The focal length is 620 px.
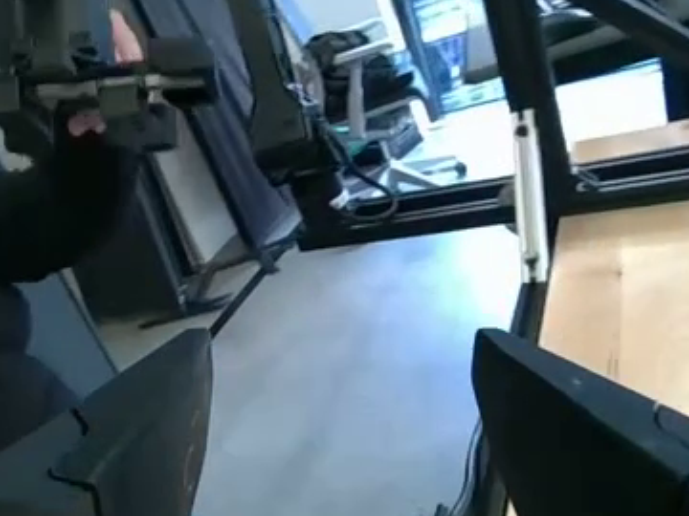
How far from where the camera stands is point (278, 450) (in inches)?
68.62

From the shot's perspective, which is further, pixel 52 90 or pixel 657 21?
pixel 657 21

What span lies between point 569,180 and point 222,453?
149.6 cm

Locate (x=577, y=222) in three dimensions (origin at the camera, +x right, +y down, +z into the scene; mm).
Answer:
(208, -32, 574)

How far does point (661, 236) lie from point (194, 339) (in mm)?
498

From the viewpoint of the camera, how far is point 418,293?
226.7 centimetres

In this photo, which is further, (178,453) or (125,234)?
(125,234)

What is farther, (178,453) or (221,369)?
(221,369)

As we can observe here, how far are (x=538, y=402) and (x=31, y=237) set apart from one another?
1.770ft

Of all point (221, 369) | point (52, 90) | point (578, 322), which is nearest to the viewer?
point (52, 90)

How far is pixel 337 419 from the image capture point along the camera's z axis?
1.779 meters

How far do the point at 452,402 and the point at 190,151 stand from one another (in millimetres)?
1846

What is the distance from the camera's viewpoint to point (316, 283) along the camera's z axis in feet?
8.508

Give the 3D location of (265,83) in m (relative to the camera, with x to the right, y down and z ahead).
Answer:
(-0.077, -0.169, 0.589)

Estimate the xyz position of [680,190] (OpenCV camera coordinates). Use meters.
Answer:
(0.284, -0.058, 0.544)

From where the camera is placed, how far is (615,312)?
0.447 metres

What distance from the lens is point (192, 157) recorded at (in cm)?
294.2

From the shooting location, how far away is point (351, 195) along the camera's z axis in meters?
0.695

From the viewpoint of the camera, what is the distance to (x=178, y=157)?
289.2 cm

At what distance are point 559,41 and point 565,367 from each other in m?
0.905

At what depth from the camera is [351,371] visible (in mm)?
1969

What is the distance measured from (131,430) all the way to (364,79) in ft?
8.505

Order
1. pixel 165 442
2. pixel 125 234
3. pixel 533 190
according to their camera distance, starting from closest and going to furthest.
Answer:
pixel 165 442 < pixel 533 190 < pixel 125 234
